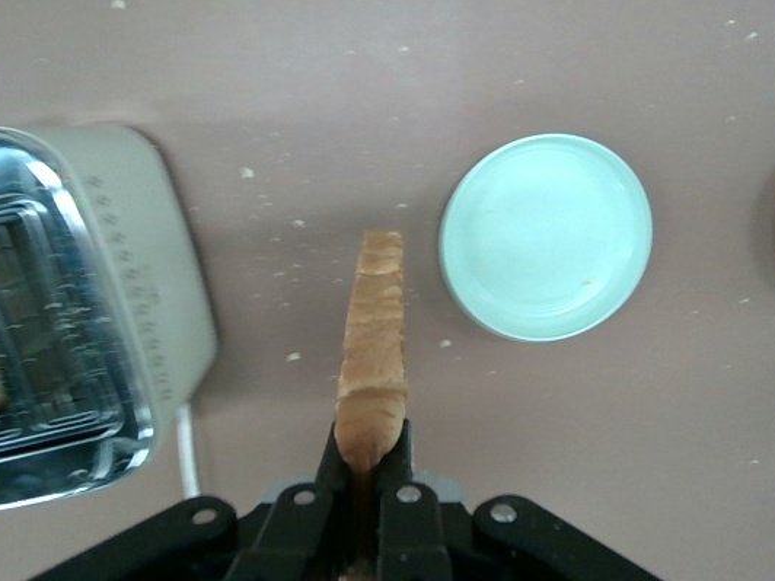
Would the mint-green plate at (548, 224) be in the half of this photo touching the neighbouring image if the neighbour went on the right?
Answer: Yes.
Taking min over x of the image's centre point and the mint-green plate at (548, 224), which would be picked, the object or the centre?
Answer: The centre.
